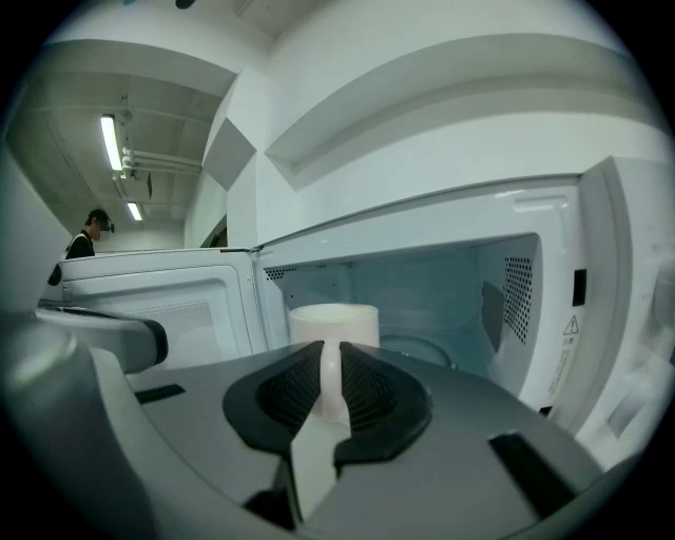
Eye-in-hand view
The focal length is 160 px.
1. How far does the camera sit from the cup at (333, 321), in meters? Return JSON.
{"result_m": 0.115}
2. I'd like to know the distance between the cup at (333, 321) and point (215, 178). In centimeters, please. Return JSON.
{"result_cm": 105.6}
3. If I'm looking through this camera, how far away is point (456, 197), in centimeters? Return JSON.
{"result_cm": 8.0}
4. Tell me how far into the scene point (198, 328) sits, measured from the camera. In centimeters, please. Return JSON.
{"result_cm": 15.7}
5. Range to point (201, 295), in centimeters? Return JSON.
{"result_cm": 16.3}
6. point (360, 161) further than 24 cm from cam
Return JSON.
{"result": true}
